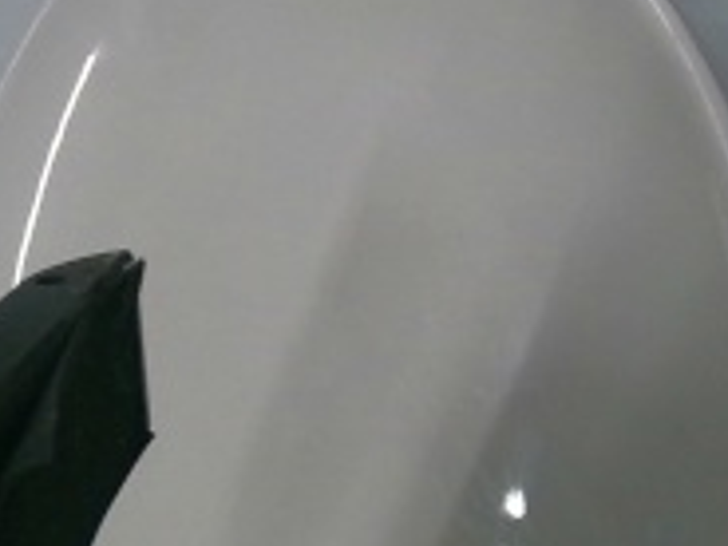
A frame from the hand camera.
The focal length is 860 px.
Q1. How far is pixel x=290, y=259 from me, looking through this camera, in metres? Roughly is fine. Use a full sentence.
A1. Relative to the camera, pixel x=290, y=259 sits at a depth of 0.16 m.

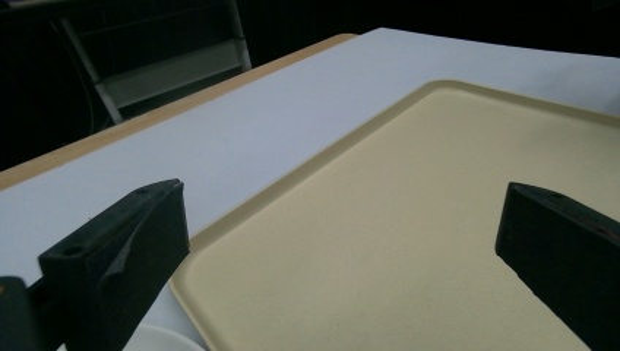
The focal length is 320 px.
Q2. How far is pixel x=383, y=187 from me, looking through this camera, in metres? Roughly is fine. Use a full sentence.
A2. Relative to the camera, pixel x=383, y=187 sits at a depth of 0.27 m.

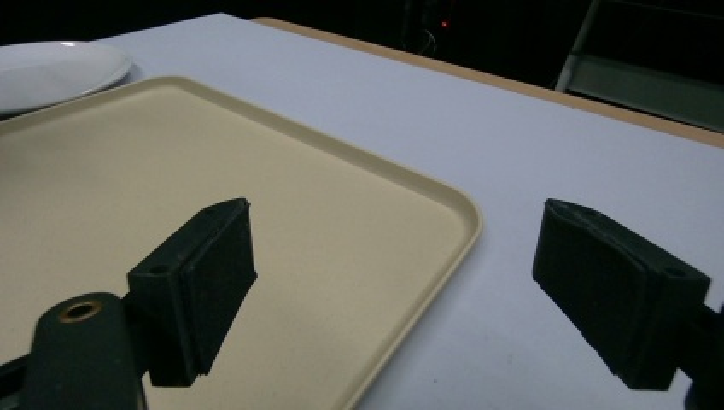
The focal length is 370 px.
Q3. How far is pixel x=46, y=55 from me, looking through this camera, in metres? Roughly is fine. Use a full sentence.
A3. Relative to the camera, pixel x=46, y=55 sits at a depth of 0.44 m.

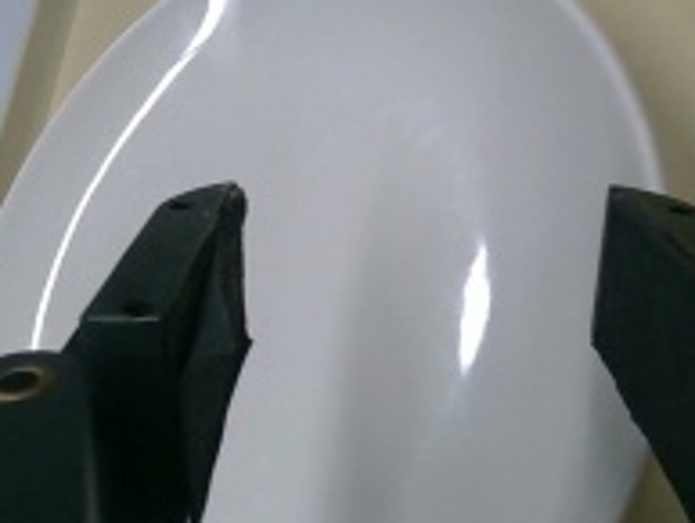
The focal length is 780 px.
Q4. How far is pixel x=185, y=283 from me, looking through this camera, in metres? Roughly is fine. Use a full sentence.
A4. Relative to the camera, pixel x=185, y=283 sits at a depth of 0.08 m.

